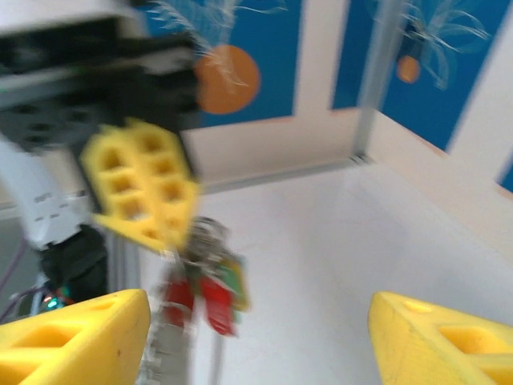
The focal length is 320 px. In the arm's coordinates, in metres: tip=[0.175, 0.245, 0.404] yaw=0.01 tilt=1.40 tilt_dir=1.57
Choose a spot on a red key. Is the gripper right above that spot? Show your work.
Red key: pixel (216, 294)
Going straight down, the gripper lands: below the picture
Offset right in the picture ≈ -0.020 m
Offset up in the picture ≈ 0.051 m
Picture right, in the arm's axes = (cos(yaw), sin(yaw)) = (cos(0.01), sin(0.01)) = (1.000, 0.010)
Picture up, in the arm's axes = (-sin(yaw), cos(yaw)) = (-0.010, 1.000)
Move = offset right * picture right + offset up * picture up = -0.020 * (1.000, 0.010) + 0.051 * (-0.010, 1.000) = (-0.021, 0.051) m
New position = tip + move = (0.175, 0.245) + (-0.021, 0.051) = (0.154, 0.296) m
Distance to move = sqrt((-0.021)^2 + 0.051^2) = 0.055 m
Lined up (within 0.02 m)? 0.055 >= 0.02, so no
